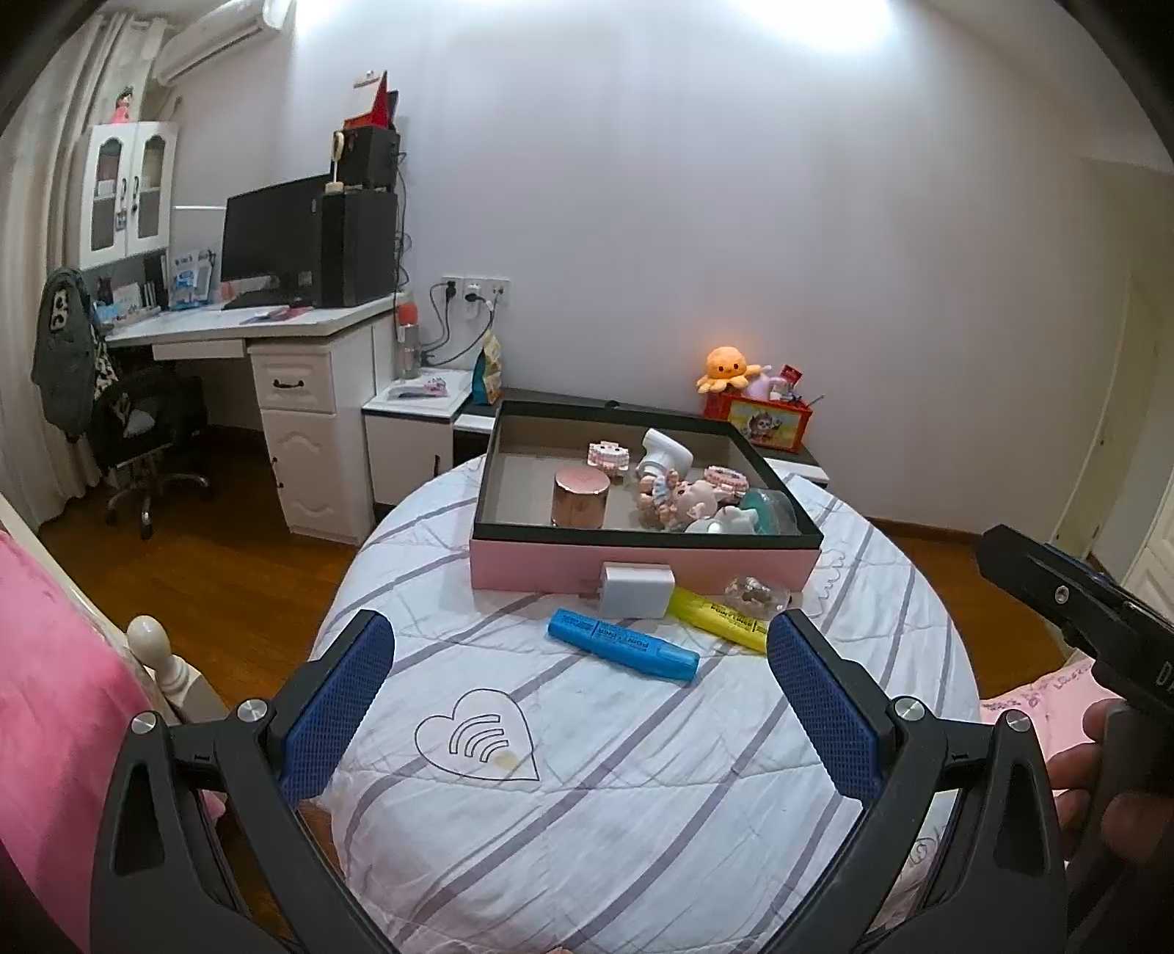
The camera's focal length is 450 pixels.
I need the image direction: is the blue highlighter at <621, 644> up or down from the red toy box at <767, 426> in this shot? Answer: down
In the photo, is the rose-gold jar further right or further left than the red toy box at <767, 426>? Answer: left
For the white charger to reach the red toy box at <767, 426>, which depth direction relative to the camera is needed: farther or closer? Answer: farther
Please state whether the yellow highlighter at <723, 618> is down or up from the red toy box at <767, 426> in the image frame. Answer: down
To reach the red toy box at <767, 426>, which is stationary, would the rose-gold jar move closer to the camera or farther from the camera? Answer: farther
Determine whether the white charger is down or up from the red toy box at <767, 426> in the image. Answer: down
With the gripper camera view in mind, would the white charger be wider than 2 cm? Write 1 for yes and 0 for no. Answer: 1
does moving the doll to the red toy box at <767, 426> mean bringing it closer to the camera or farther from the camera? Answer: farther
